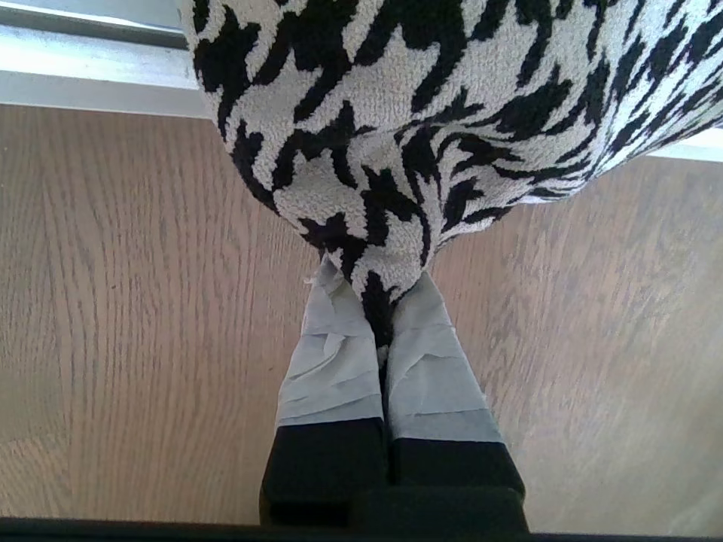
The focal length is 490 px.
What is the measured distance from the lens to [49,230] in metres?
0.27

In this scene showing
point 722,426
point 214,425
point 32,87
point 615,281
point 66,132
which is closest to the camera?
point 32,87

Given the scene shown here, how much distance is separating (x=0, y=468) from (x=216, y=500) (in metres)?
0.17

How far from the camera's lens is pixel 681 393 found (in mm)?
873

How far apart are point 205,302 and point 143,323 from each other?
0.143ft

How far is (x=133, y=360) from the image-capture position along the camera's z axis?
0.32 metres

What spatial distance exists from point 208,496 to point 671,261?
62.5cm

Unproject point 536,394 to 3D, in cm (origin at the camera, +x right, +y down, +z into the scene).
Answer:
(21.6, 15.3, 62.6)

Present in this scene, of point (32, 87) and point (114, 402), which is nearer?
point (32, 87)

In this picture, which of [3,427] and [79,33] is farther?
[3,427]

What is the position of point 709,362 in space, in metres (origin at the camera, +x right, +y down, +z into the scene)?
(0.596, 0.158, 0.889)

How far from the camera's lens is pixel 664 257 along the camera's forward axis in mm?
654

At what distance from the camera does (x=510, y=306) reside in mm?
526

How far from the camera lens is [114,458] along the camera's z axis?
34.2cm

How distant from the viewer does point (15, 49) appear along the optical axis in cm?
17.9

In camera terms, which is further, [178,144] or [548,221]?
[548,221]

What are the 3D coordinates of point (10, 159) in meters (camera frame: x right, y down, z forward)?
(-0.186, -0.059, 0.245)

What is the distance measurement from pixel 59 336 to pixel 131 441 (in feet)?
0.34

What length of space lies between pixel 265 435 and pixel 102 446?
0.13 meters

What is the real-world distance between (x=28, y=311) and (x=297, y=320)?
0.603ft

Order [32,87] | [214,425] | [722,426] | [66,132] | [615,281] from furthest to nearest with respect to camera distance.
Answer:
[722,426]
[615,281]
[214,425]
[66,132]
[32,87]

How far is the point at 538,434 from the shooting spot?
2.201ft

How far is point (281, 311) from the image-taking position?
37.4 cm
